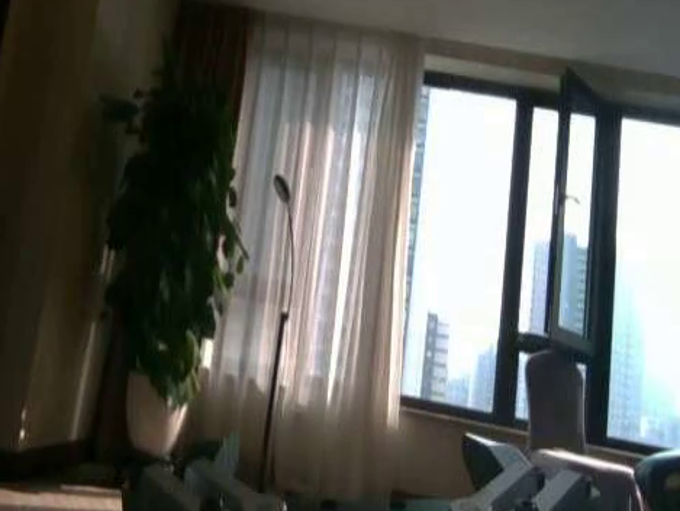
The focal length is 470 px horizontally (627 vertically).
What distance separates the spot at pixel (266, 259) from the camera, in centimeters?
310.9 centimeters
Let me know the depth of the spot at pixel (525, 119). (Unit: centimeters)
349.9 centimeters
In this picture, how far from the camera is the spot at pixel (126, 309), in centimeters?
241.0 centimeters
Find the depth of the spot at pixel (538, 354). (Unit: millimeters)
3019 millimeters
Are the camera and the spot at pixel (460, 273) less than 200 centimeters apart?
no
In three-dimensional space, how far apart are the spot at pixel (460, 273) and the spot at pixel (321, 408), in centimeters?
120.4 centimeters
